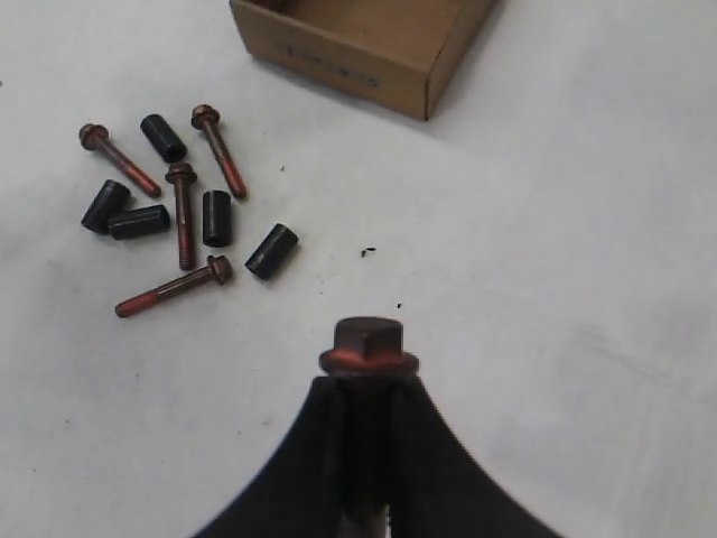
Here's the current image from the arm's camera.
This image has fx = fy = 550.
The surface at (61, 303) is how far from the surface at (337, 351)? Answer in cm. 30.5 cm
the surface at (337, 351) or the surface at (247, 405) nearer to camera The surface at (337, 351)
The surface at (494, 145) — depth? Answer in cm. 36.5 cm
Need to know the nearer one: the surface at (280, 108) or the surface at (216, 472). The surface at (216, 472)
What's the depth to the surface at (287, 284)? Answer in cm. 34.2 cm
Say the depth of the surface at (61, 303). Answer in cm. 34.8 cm
